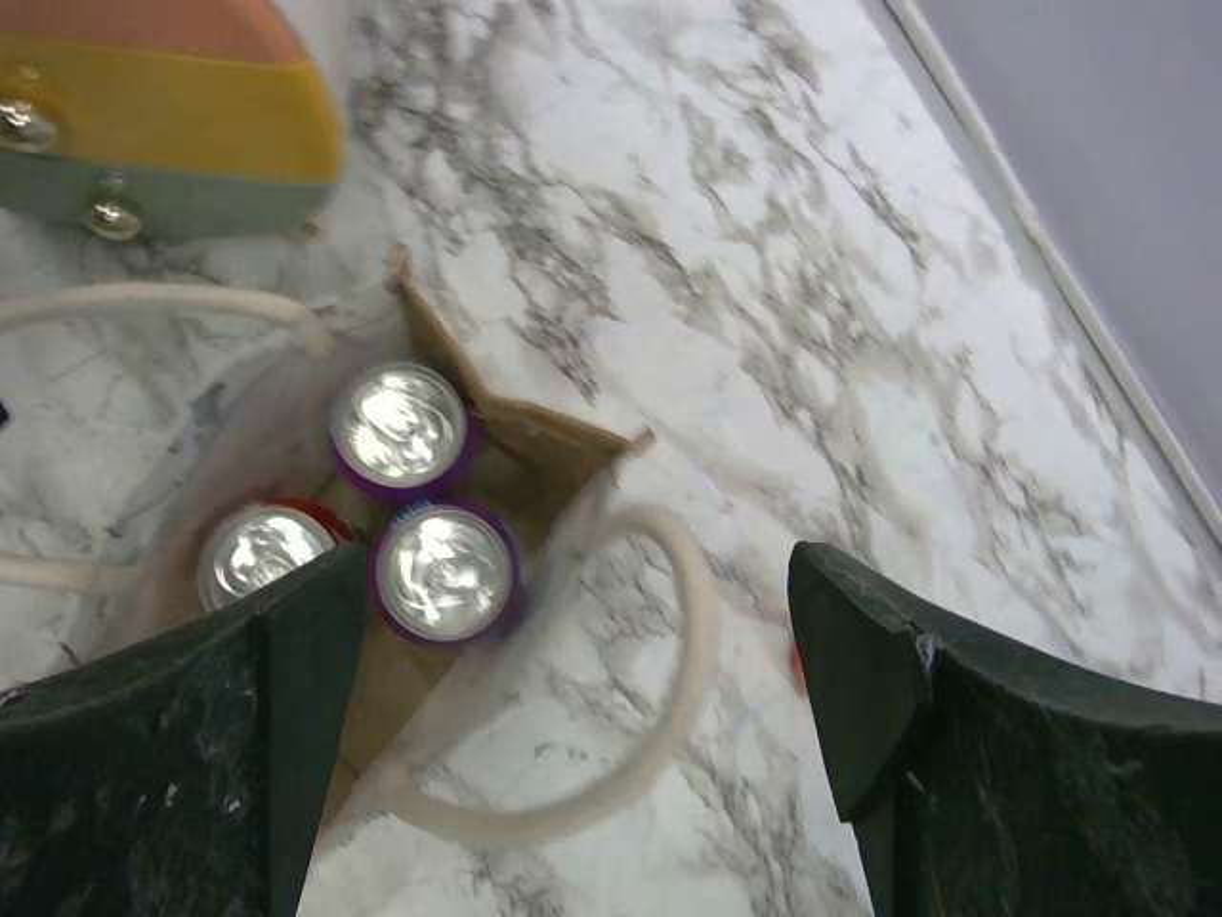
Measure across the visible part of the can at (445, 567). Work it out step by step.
True size ≈ 5.8 cm
Edge pixels: (445, 505), (445, 644)
Size in the image = 644 − 505 = 139 px
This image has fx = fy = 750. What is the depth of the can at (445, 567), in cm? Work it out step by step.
Depth = focal length × true size / size in the image = 750 × 5.8 / 139 = 31.3 cm
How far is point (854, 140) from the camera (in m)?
0.518
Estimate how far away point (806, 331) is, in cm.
48.9
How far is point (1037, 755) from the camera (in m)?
0.066
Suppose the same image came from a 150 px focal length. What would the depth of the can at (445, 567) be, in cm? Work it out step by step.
Depth = focal length × true size / size in the image = 150 × 5.8 / 139 = 6.3 cm
